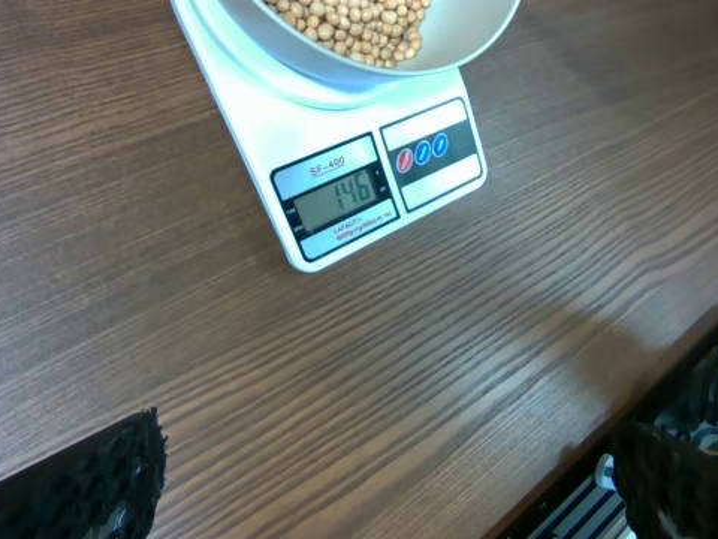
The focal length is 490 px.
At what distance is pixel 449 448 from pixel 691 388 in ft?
0.801

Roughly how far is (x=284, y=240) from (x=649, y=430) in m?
0.211

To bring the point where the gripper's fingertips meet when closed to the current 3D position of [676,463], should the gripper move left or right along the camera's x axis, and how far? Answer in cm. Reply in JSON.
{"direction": "right", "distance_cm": 4.5}

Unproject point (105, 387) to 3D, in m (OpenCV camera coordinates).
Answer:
(-0.126, 0.059, 0.253)

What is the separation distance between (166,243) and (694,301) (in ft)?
1.574

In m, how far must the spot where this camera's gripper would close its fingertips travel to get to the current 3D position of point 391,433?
0.237

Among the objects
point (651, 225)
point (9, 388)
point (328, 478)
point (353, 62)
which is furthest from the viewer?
point (651, 225)

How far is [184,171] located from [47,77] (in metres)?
0.071

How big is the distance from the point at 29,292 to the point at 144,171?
3.05 inches

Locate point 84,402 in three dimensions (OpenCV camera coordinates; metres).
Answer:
(-0.134, 0.065, 0.249)

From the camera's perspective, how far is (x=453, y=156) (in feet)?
1.027

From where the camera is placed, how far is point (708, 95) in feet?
1.509

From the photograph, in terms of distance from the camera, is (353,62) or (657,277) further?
(657,277)

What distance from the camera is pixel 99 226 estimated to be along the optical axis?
0.250 m

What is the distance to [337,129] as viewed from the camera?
274mm

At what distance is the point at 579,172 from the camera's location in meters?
0.386

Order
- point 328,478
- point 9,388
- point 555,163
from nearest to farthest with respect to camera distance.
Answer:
point 9,388
point 328,478
point 555,163

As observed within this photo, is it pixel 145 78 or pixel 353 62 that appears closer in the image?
pixel 353 62

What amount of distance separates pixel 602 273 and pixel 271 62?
0.314 m

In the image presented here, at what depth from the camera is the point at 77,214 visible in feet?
0.807

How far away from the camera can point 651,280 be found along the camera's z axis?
428 millimetres

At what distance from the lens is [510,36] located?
35.3cm

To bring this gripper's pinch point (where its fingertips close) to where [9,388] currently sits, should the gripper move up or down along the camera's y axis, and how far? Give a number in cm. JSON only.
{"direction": "down", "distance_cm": 2.1}

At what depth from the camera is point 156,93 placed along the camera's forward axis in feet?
0.847

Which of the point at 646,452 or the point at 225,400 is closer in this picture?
the point at 646,452

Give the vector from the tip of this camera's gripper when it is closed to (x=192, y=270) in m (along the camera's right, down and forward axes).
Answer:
(-0.096, -0.034, 0.173)

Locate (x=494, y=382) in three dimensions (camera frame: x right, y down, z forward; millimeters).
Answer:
(101, 84, 354)
